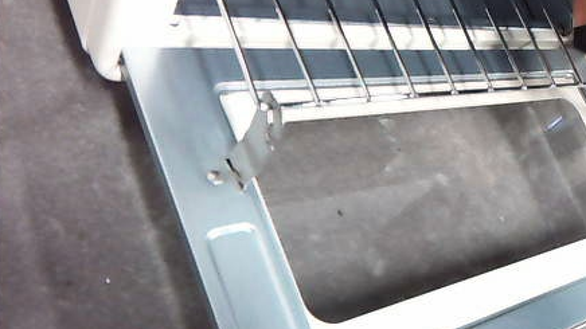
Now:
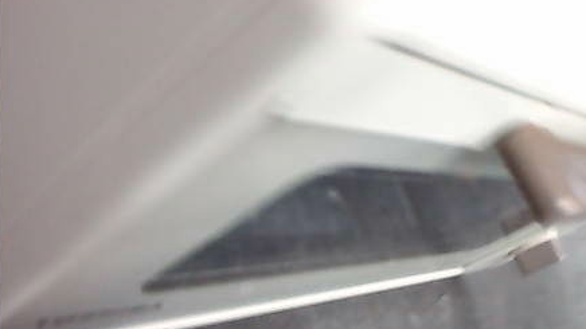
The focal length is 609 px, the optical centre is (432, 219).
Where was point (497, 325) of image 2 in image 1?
out of view
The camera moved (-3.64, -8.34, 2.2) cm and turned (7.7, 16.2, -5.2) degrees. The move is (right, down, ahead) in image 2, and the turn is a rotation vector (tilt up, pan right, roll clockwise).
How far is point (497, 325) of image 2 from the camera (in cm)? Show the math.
In image 1: out of view, so can't triangulate
Depth by eye ≈ 49.9 cm
